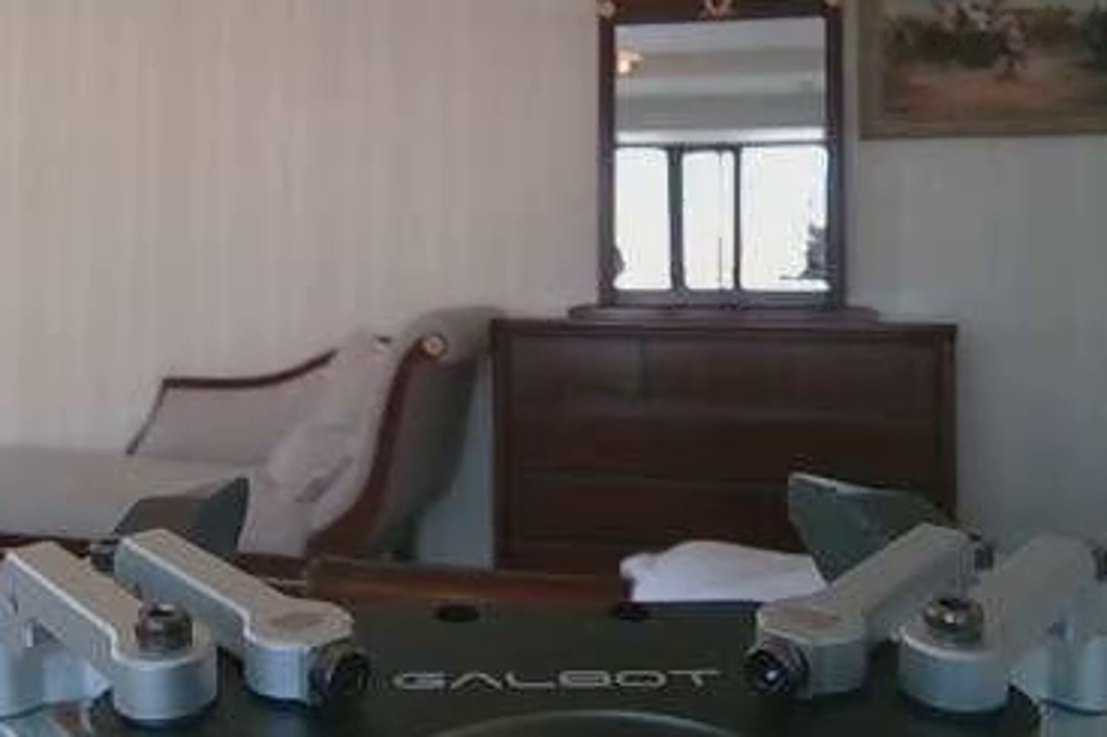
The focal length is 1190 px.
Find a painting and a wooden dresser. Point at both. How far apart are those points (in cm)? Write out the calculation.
Painting: at (997, 25), depth ≈ 335.5 cm
Wooden dresser: at (654, 431), depth ≈ 308.1 cm
Gap in the image plane ≈ 150.6 cm
Depth gap = 335.5 - 308.1 = 27.4 cm
Total distance = √(gap in the image plane² + depth gap²) = √(150.6² + 27.4²) = 153.1 cm
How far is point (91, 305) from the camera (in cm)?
401.1
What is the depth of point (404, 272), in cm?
376.0
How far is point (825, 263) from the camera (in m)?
3.413
